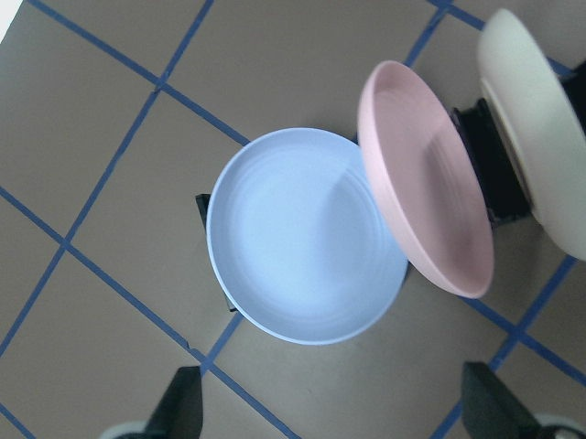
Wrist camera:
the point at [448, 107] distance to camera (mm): 436
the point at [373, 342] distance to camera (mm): 463
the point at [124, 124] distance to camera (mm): 520
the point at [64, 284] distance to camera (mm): 544
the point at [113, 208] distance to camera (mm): 528
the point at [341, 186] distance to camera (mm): 436
